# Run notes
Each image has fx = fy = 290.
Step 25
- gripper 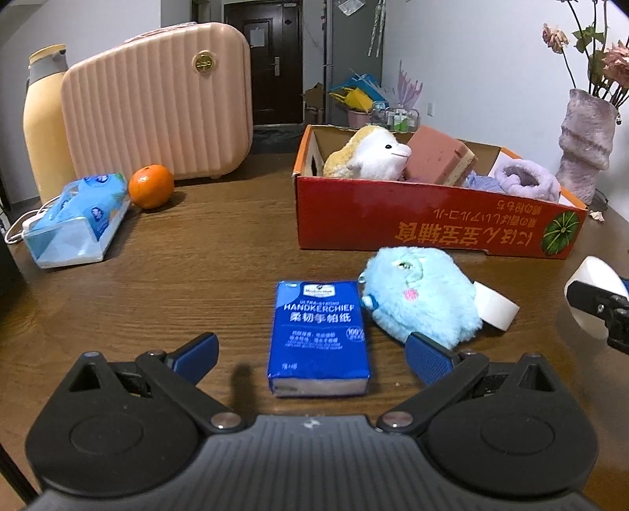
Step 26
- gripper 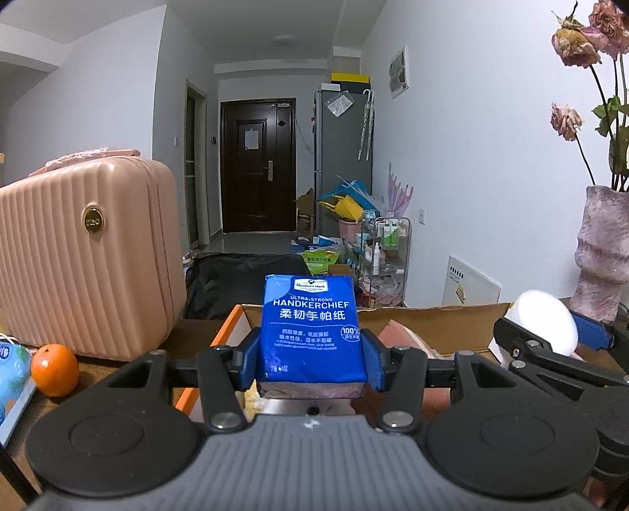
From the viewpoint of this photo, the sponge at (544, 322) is 13.6cm away.
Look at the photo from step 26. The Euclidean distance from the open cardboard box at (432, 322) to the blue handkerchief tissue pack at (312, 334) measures 21.8cm.
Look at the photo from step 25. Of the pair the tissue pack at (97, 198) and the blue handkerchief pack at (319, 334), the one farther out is the tissue pack.
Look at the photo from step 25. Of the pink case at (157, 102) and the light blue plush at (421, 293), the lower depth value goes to the light blue plush.
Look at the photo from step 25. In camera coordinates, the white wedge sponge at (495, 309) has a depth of 17.0cm.
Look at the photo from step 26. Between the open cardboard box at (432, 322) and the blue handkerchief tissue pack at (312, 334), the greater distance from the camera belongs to the open cardboard box.
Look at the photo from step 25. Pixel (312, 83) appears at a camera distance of 394.3cm.
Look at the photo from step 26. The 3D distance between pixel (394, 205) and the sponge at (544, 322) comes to 210.5cm.
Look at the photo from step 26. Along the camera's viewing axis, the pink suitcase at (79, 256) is 23.4cm out.
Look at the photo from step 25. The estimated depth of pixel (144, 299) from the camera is 21.3cm.
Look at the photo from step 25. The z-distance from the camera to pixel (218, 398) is 15.1cm.
